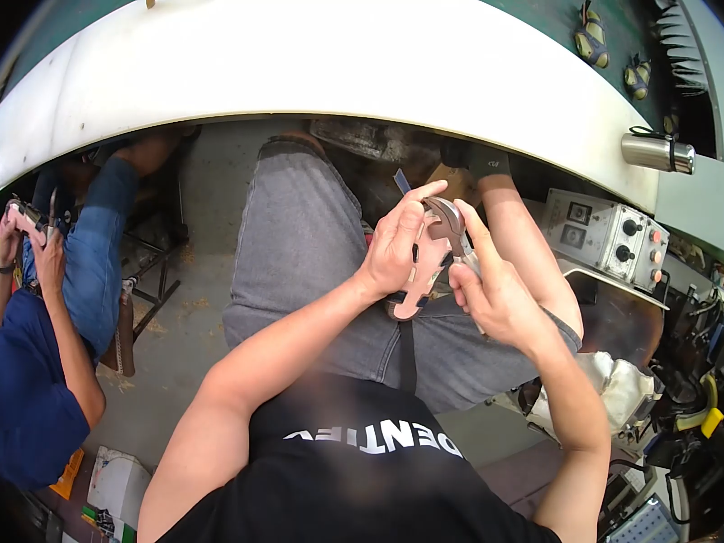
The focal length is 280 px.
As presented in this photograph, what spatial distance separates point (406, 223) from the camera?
0.288 m

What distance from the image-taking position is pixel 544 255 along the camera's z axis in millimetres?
417

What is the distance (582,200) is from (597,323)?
13.52 inches

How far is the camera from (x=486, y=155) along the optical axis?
0.492 metres

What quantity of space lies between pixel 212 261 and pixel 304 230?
0.875 metres

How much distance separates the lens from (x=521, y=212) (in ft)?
1.465

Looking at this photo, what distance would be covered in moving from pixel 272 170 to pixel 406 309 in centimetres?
26.9

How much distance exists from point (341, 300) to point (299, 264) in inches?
3.96

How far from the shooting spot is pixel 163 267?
80.5 centimetres

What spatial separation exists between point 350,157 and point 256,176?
27.83 inches

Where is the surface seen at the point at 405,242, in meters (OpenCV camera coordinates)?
(0.045, -0.031, 0.289)

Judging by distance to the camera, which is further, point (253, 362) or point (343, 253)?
point (343, 253)

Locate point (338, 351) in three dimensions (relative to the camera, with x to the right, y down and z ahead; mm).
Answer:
(-32, 108, 364)

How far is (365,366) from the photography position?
1.153ft

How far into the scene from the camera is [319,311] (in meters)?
0.310

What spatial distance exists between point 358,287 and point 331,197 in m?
0.143

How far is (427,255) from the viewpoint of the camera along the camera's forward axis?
1.057ft

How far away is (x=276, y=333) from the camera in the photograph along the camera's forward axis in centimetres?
30.8

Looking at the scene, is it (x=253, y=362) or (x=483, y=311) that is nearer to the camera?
(x=483, y=311)

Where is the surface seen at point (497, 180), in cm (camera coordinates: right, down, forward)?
(26.9, -18.6, 49.2)
